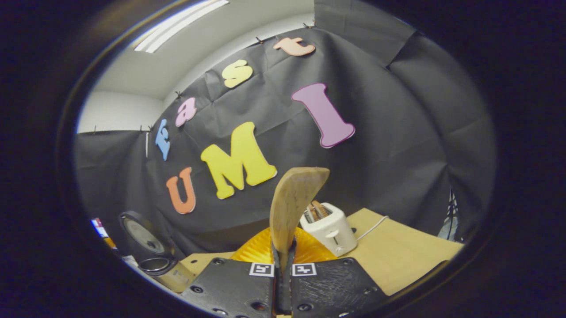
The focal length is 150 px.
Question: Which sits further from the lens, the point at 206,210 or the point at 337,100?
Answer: the point at 206,210

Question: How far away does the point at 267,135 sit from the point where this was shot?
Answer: about 24.7 in

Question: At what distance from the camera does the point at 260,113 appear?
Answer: about 25.2 in

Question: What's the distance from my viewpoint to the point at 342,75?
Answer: about 19.7 in

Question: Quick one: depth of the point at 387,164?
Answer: about 19.2 in

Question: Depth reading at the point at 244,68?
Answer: about 26.7 in

